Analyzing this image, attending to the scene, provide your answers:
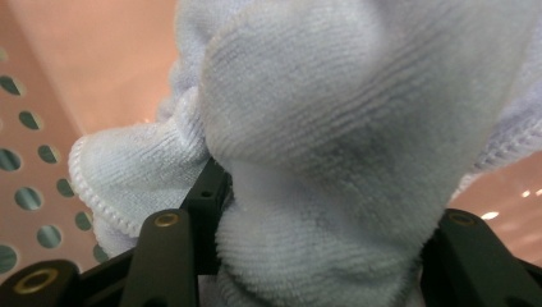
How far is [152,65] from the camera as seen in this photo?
12.6cm

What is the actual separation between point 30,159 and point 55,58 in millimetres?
53

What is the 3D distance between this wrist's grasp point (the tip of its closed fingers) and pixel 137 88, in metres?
0.082

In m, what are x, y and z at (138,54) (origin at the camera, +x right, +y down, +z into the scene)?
(-0.060, -0.045, 0.126)

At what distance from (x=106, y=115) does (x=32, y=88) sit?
0.097ft

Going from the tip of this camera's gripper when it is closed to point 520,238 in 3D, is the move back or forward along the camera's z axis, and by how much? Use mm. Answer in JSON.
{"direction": "forward", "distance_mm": 22}

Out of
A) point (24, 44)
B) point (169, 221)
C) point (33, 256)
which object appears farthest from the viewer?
point (24, 44)

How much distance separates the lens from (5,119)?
0.103 metres

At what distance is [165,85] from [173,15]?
0.030 m

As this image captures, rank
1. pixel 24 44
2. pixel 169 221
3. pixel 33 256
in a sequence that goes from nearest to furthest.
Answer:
pixel 169 221 < pixel 33 256 < pixel 24 44

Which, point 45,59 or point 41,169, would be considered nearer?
point 41,169

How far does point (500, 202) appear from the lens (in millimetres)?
134

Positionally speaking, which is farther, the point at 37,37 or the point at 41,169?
the point at 37,37

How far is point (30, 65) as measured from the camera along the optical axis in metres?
0.122

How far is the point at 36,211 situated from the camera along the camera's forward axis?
0.099 m

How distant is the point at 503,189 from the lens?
0.437 feet

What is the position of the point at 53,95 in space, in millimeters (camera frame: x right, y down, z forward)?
(-101, -27, 127)

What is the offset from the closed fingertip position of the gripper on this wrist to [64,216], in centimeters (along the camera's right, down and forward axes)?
(-9.0, 1.7, -0.7)

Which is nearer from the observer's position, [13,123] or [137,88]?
[13,123]

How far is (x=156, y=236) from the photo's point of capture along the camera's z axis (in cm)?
6.3

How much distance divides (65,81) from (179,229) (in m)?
0.112

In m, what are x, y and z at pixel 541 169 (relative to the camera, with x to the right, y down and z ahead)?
(0.128, 0.007, 0.131)

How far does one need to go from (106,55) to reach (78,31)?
17 mm

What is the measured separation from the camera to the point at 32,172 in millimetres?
104

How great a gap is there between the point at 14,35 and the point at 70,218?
8.9 cm

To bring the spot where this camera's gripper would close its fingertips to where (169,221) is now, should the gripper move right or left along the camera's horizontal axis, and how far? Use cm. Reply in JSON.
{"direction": "left", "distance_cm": 3.5}

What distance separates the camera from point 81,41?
4.98 inches
